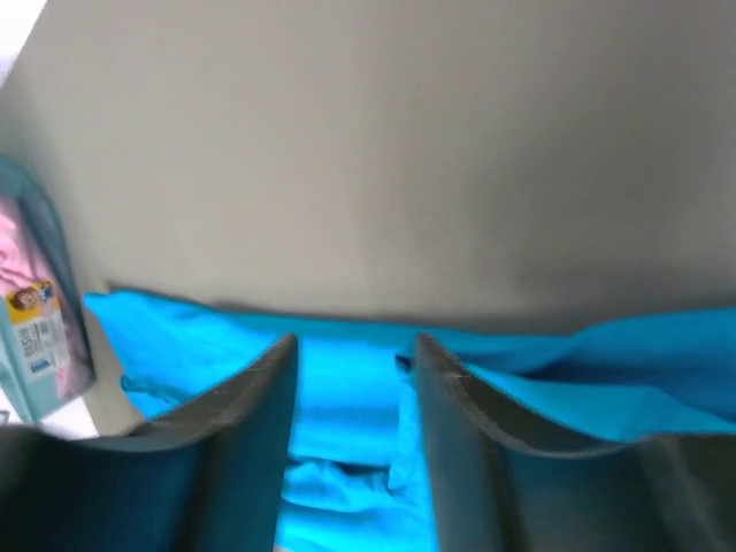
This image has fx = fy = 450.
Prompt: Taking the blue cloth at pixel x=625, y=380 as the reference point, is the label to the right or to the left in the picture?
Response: left

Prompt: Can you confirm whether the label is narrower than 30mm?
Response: No.

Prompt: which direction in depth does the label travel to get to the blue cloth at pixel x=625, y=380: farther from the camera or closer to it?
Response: closer

